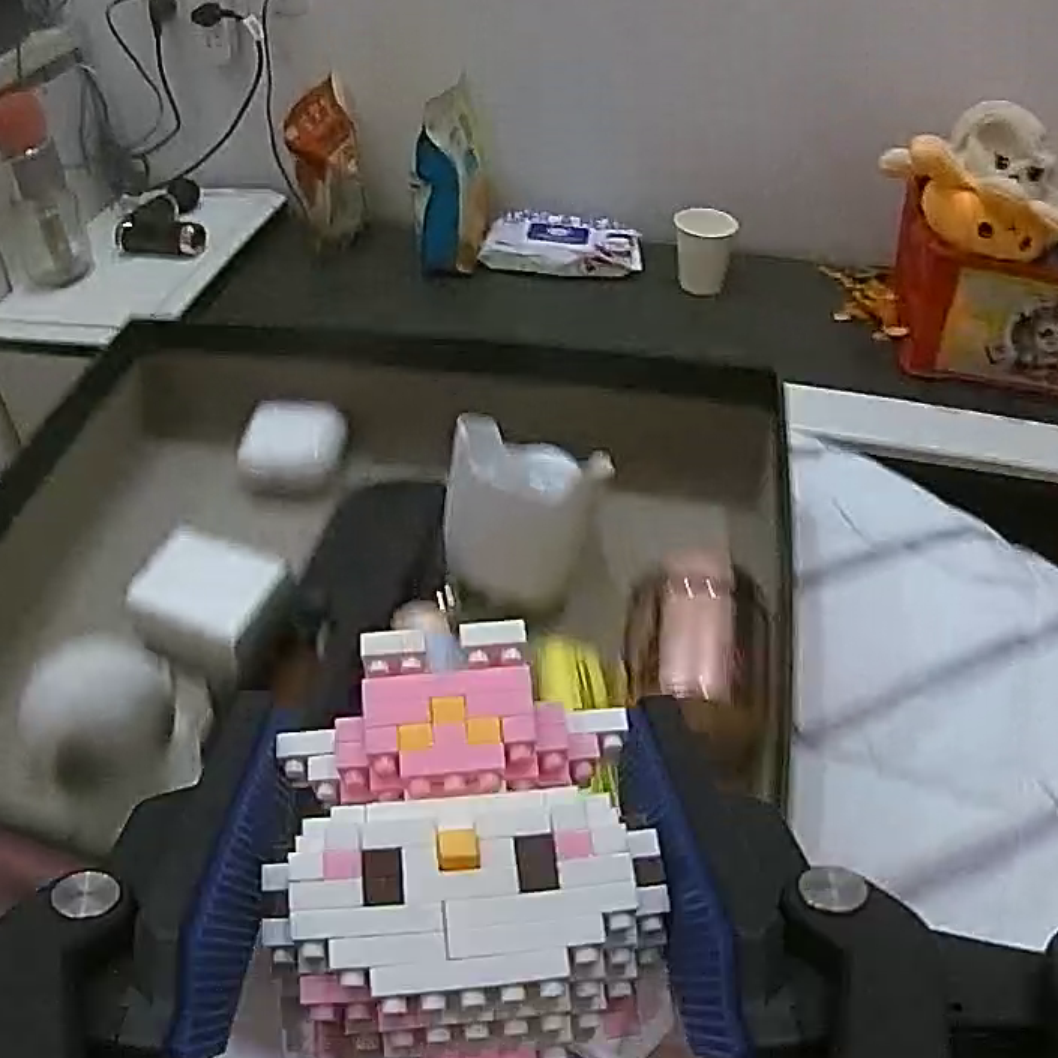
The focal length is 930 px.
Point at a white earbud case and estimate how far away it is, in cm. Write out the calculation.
Position in the image: (293, 443)
Edge pixels: (237, 449), (347, 449)
Span in the image = 347 - 237 = 110 px
Physical span ~ 4.6 cm
Distance = focal length * physical span / span in the image = 930 * 4.6 / 110 = 38.9 cm
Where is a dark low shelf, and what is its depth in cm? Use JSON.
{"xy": [620, 300], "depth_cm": 106.5}
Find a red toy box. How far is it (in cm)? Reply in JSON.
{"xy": [1040, 315], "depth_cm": 83.3}
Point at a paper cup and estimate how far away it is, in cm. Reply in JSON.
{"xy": [706, 248], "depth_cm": 102.7}
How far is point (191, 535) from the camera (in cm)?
33.7
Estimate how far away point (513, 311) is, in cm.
106.2
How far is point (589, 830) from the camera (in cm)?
9.1
